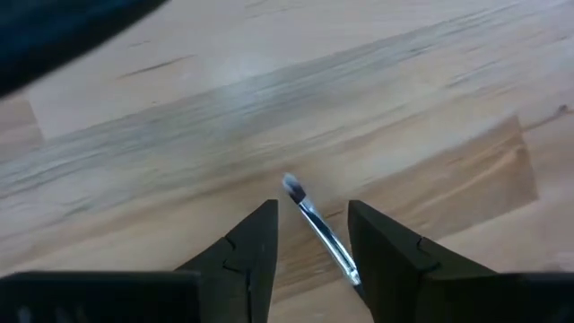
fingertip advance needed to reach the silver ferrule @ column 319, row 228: 8 millimeters
